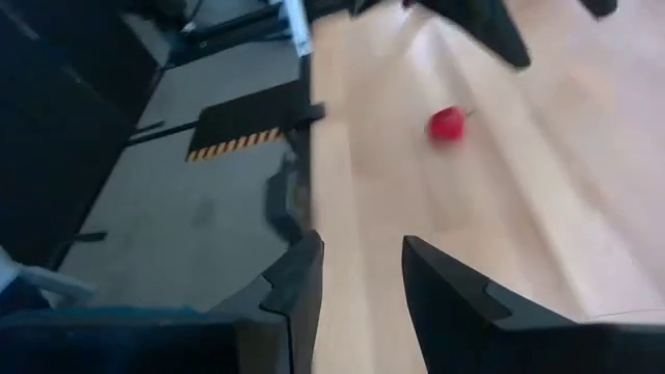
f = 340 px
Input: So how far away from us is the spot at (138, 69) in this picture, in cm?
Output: Approximately 285.6 centimeters.
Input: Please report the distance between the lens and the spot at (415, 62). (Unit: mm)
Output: Approximately 429 millimeters.
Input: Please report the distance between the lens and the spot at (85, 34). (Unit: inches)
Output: Approximately 94.7 inches.
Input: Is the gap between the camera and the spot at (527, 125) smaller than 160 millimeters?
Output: No.
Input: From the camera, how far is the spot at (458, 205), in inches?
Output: Approximately 11.3 inches.
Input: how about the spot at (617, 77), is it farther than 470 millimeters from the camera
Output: No.
